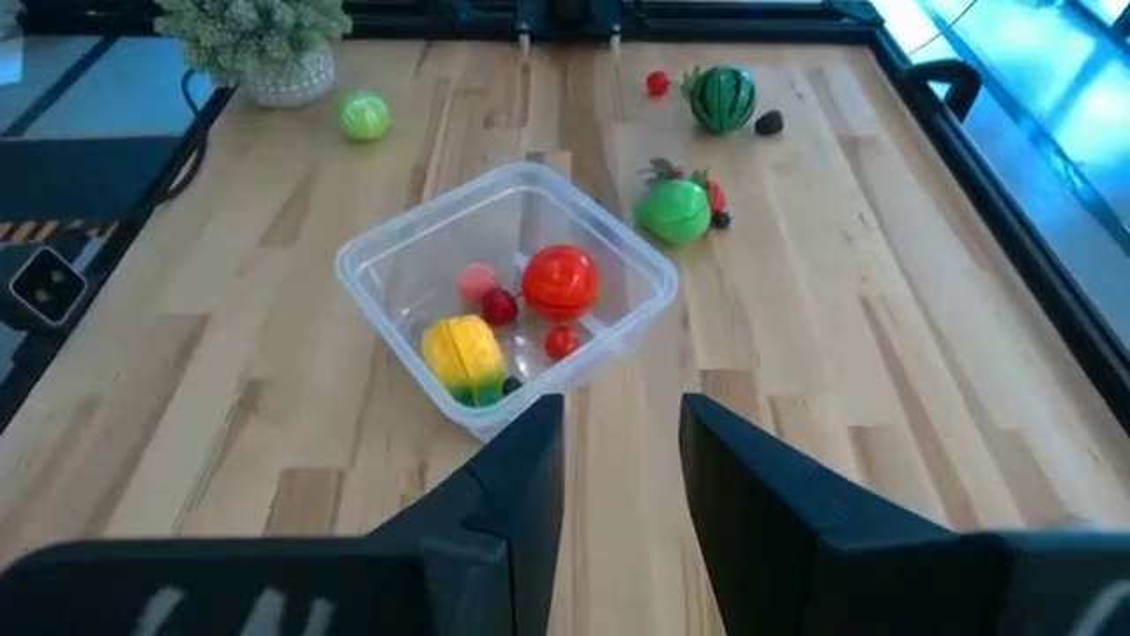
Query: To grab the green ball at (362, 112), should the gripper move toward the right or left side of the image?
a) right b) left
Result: b
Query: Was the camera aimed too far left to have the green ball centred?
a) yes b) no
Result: b
